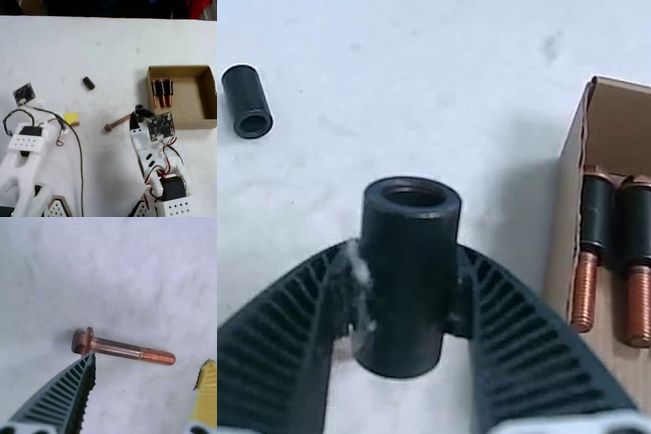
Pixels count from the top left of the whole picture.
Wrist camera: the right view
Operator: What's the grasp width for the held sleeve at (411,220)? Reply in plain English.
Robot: It measures about 0.022 m.
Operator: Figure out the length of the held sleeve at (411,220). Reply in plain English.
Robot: I make the held sleeve at (411,220) about 0.044 m.
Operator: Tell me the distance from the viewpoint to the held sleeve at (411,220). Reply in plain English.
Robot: Approximately 0.120 m.
